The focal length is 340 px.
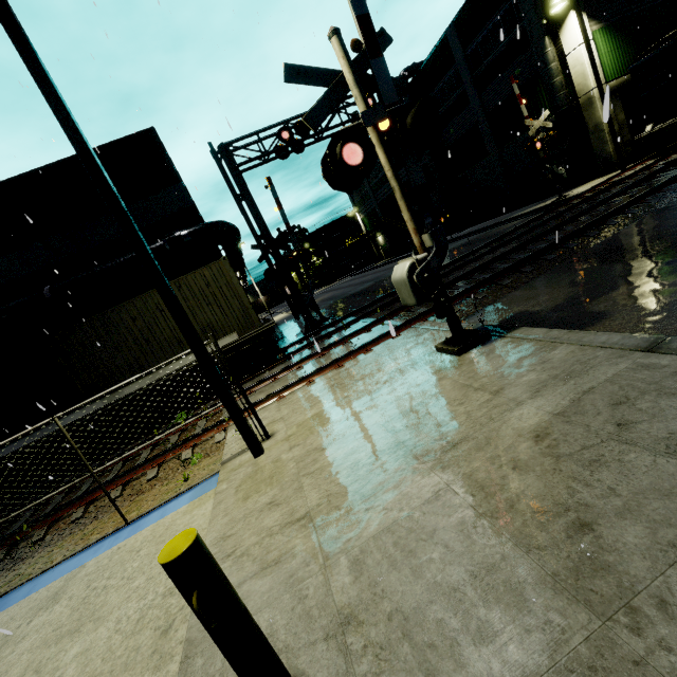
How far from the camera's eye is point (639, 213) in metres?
9.57

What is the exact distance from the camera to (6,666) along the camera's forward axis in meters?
3.60

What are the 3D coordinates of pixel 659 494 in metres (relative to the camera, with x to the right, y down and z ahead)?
(2.01, 0.98, 2.12)

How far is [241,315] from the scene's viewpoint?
38.4ft

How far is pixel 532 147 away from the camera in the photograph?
66.4 ft

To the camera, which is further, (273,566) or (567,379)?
(567,379)

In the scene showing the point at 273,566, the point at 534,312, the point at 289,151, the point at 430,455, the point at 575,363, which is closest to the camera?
the point at 273,566

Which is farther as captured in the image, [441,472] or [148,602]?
[148,602]

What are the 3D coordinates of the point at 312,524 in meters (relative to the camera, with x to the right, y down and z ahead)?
(-0.26, 1.83, 3.34)

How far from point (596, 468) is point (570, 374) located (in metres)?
1.46

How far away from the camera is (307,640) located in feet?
7.47

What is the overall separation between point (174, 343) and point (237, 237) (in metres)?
7.05

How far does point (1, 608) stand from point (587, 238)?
1424 centimetres

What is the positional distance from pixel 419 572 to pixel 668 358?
3.09 meters

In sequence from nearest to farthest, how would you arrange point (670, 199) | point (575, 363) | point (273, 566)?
point (273, 566), point (575, 363), point (670, 199)

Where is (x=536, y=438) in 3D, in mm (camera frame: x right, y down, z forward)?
(1782, 898, 3041)

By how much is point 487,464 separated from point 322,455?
221cm

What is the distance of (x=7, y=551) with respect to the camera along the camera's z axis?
6.20 meters

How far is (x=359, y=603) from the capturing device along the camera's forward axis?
2.35 meters

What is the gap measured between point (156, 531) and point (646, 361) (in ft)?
21.1

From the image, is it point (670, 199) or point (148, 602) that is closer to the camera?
point (148, 602)

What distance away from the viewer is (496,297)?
824 centimetres

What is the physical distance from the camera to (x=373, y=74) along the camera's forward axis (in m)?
5.14
